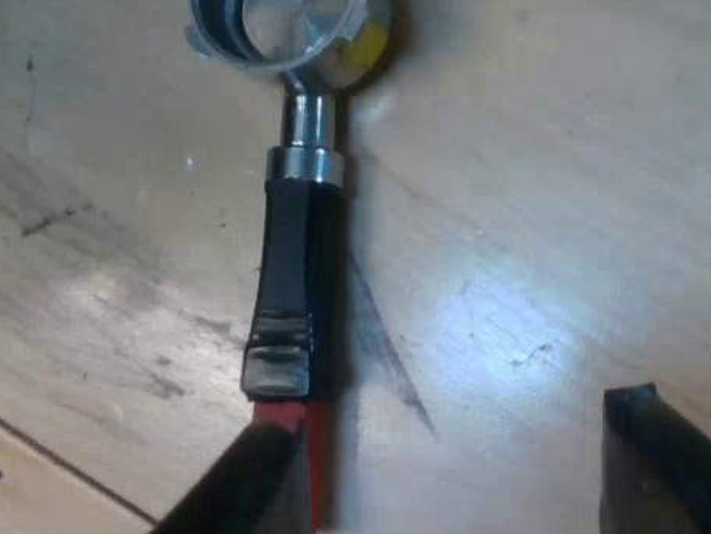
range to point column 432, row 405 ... 31.6cm
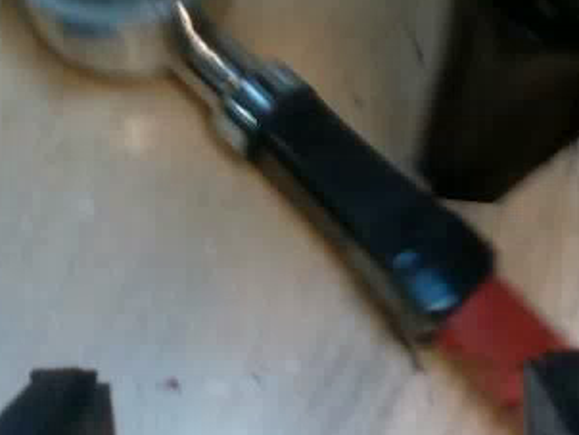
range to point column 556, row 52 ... 23.2cm
